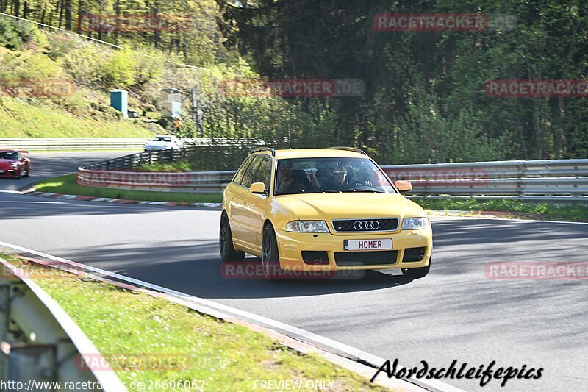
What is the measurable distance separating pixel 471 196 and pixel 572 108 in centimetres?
887

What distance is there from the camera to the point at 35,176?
153 ft

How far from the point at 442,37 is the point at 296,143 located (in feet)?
21.8

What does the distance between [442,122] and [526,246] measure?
14.0 m

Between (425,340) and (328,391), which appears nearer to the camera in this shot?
(328,391)

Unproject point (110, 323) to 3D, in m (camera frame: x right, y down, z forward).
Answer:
(-1.62, 1.13, 8.19)

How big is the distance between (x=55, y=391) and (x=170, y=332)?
365 cm

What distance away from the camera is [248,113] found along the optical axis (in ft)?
111

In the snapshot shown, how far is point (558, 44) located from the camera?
29188mm

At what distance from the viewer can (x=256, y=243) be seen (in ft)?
38.3

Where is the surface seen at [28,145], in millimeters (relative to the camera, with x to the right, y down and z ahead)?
(-18949, -3564, 66188)

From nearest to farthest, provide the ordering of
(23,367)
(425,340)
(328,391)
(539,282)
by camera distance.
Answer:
(23,367)
(328,391)
(425,340)
(539,282)

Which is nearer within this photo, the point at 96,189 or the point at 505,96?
the point at 505,96

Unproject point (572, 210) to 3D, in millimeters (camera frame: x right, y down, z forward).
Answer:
(5592, 296, 18656)

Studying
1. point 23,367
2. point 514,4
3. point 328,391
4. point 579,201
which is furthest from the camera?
point 514,4

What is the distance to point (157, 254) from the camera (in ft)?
45.5

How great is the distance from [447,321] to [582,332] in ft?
3.91

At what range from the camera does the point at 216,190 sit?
102 ft

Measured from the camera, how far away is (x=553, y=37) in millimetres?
28891

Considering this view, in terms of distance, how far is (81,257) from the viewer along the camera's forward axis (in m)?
13.7

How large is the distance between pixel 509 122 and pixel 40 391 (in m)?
27.6

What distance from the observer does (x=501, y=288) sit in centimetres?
1009
